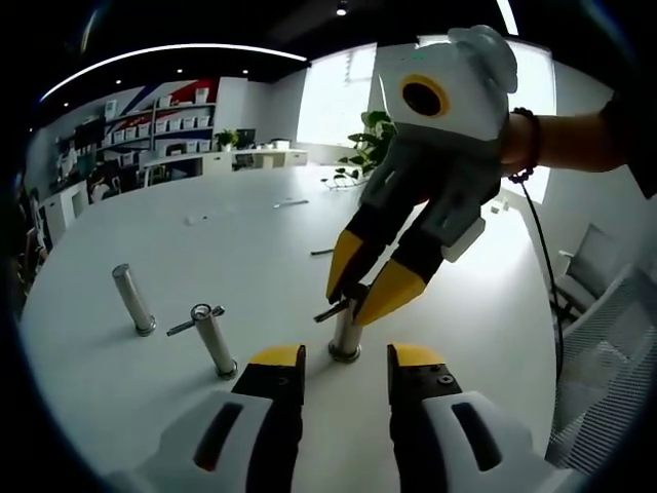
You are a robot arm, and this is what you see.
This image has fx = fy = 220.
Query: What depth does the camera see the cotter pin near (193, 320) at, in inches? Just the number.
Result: 3.7
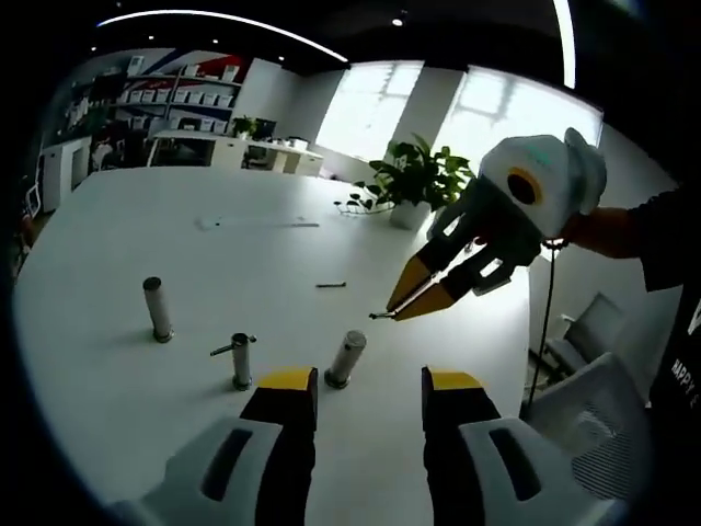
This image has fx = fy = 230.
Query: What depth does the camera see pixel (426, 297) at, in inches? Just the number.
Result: 6.6
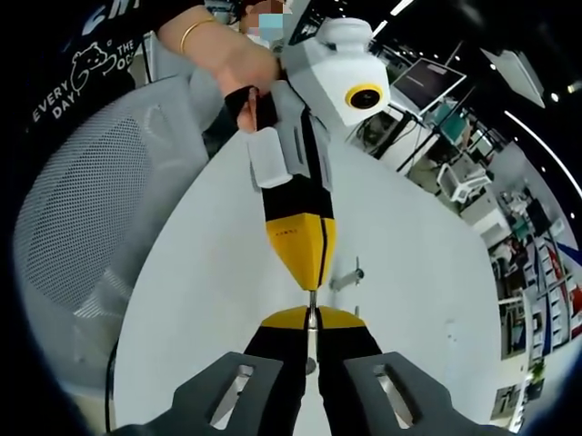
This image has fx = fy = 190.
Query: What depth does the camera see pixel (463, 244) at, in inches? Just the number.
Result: 20.5
